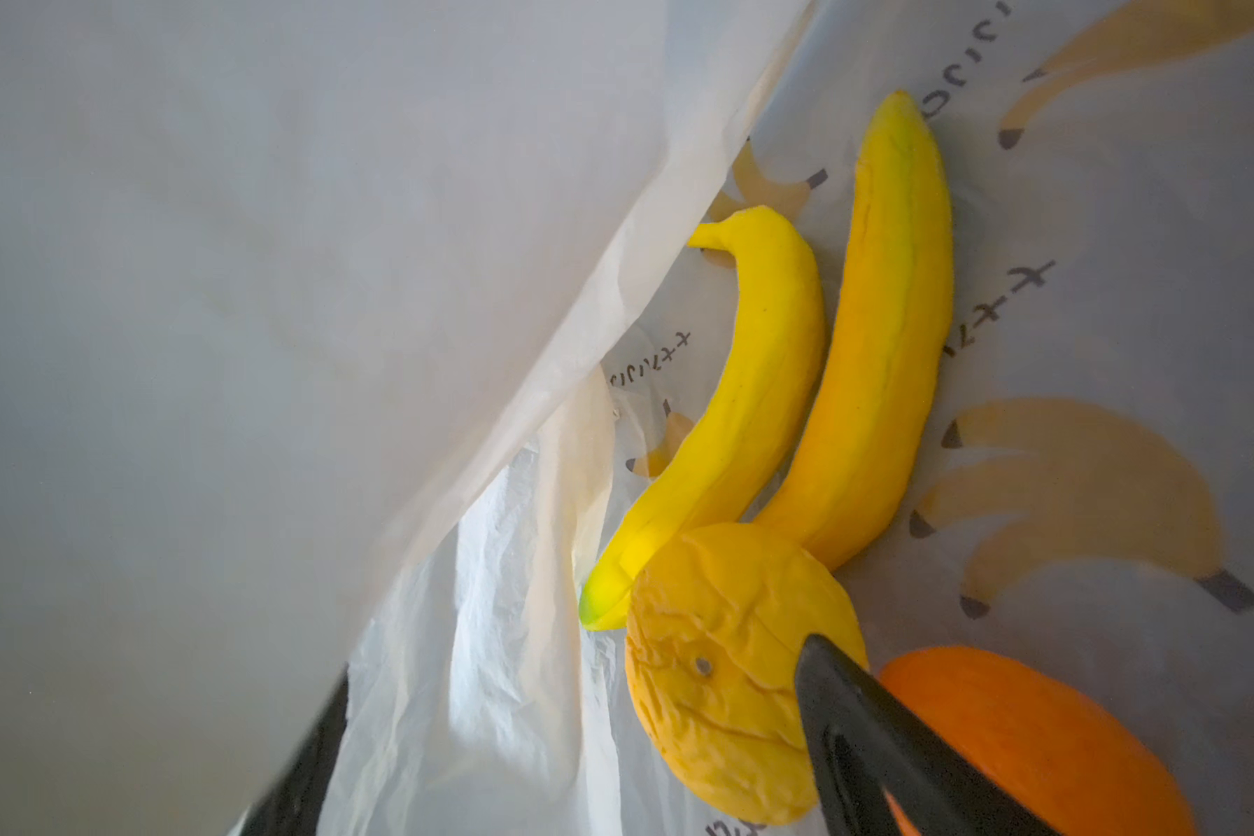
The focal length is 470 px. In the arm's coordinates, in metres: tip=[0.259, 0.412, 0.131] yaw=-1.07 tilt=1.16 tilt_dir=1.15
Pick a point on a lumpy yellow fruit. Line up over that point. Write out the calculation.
Lumpy yellow fruit: pixel (717, 678)
Where the gripper would land: (703, 662)
Gap right in the image ≈ 0.003 m
Gap up in the image ≈ -0.004 m
Image right, in the arm's axes = (cos(yaw), sin(yaw)) = (cos(-1.07), sin(-1.07)) = (0.480, -0.877)
Image up, in the arm's axes = (-sin(yaw), cos(yaw)) = (0.877, 0.480)
Move = gap right · image right + gap up · image up = 0.003 · (0.480, -0.877) + (-0.004) · (0.877, 0.480) = (-0.002, -0.005) m
Goal = tip + move = (0.259, 0.412) + (-0.002, -0.005) = (0.257, 0.407) m
Distance to move = √((-0.002)² + (-0.005)²) = 0.005 m
Lined up before moving (within 0.02 m)? 0.005 < 0.02, so yes
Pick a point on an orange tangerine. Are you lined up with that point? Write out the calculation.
Orange tangerine: pixel (1045, 734)
Where the gripper would land: (703, 662)
Gap right in the image ≈ 0.051 m
Gap up in the image ≈ -0.011 m
Image right, in the arm's axes = (cos(yaw), sin(yaw)) = (cos(-1.07), sin(-1.07)) = (0.480, -0.877)
Image up, in the arm's axes = (-sin(yaw), cos(yaw)) = (0.877, 0.480)
Move = gap right · image right + gap up · image up = 0.051 · (0.480, -0.877) + (-0.011) · (0.877, 0.480) = (0.015, -0.050) m
Goal = tip + move = (0.259, 0.412) + (0.015, -0.050) = (0.274, 0.362) m
Distance to move = √(0.015² + (-0.050)²) = 0.052 m
Lined up (within 0.02 m)? 0.052 ≥ 0.02, so no
